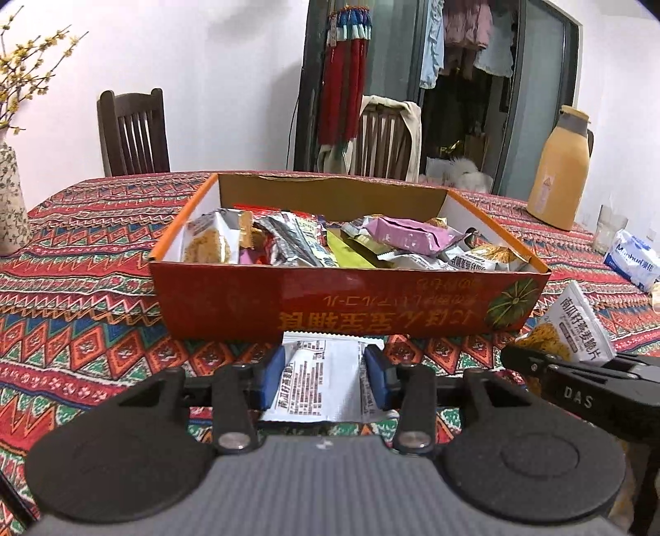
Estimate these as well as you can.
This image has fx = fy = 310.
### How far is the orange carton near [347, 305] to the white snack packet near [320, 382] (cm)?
Roughly 8.7 centimetres.

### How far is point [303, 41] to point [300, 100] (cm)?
Roughly 41.8 centimetres.

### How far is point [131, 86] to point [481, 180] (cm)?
Roughly 300.4 centimetres.

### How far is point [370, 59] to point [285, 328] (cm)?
Roughly 213.3 centimetres.

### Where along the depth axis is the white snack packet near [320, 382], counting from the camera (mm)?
Roughly 132 millimetres.

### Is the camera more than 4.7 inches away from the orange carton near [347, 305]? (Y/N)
Y.

